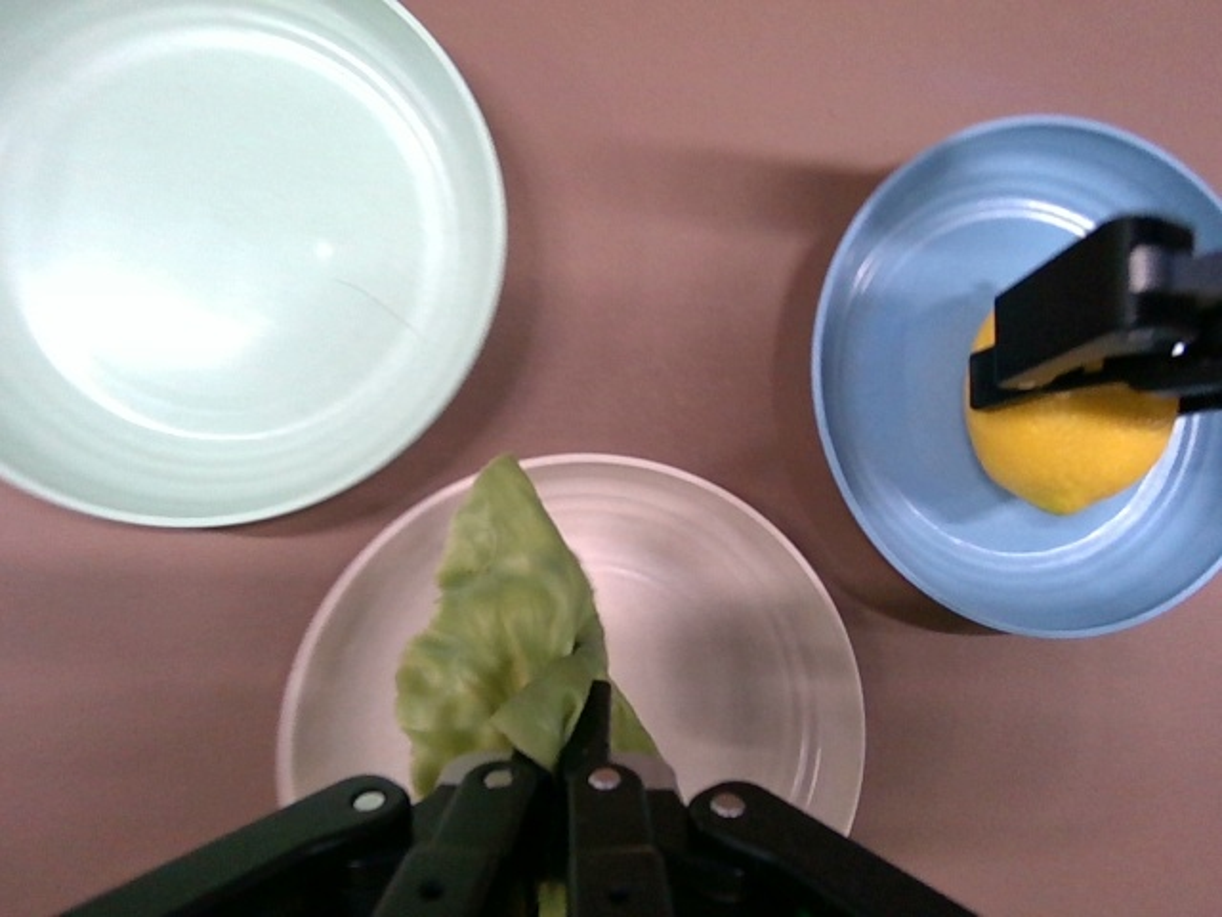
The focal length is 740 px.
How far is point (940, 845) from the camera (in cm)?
29.0
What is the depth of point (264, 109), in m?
0.258
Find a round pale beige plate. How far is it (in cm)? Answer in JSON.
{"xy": [728, 640], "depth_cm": 27.5}
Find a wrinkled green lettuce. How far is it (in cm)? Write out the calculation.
Location: (503, 667)
Opposite edges: (421, 633), (592, 599)
Apparent size = √((592 − 421)² + (633 − 599)²) = 174 px
Real size ≈ 3.9 cm
Distance = focal length × real size / apparent size = 740 × 3.9 / 174 = 16.6 cm
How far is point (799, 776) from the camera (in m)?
0.269
